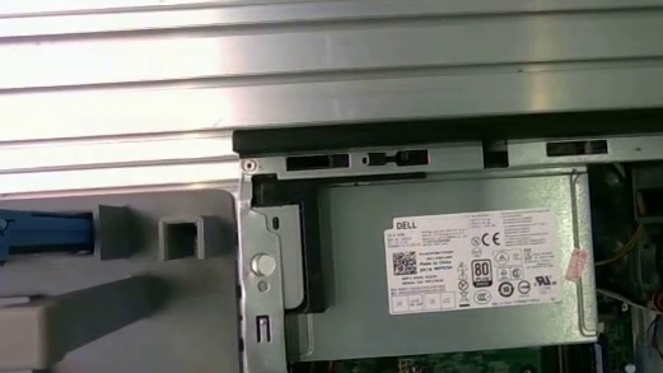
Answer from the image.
how long the white sticker at (484, 259) in real life
Options: 13cm | 8cm
Answer: 8cm
Find the true width of the white sticker at (484, 259).
Options: 4cm | 2cm | 3cm
Answer: 4cm
camera to the white sticker at (484, 259) distance pls
Options: 22cm | 13cm
Answer: 22cm
